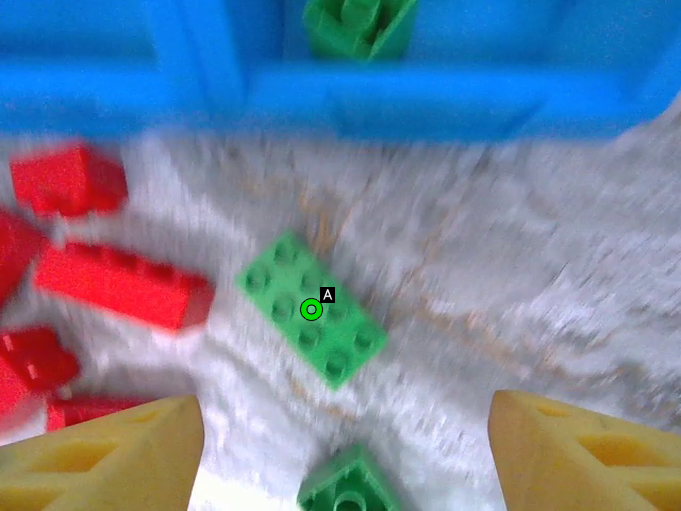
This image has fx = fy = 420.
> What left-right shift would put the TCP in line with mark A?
Left: 14 millimetres
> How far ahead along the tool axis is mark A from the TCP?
~78 millimetres
